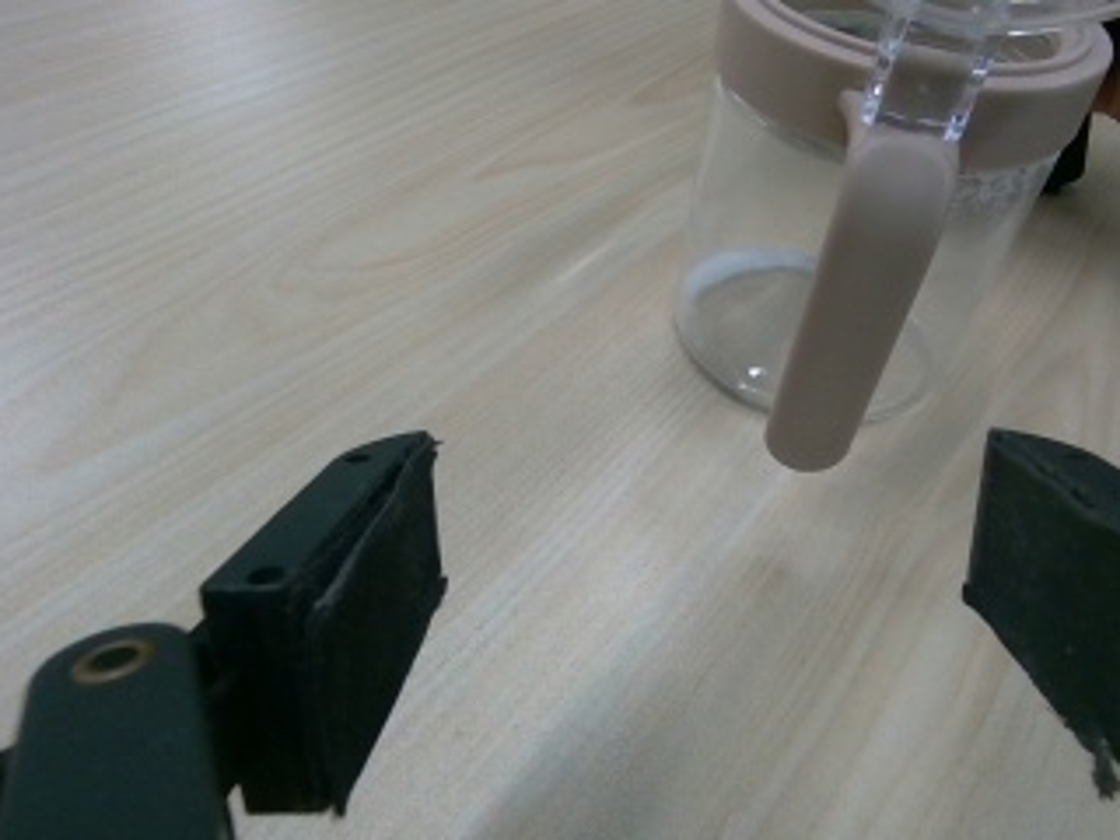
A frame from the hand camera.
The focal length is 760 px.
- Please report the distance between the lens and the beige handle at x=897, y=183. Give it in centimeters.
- It's roughly 12.1 cm from the lens.
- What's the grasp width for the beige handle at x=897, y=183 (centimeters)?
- 1.7 cm or so.
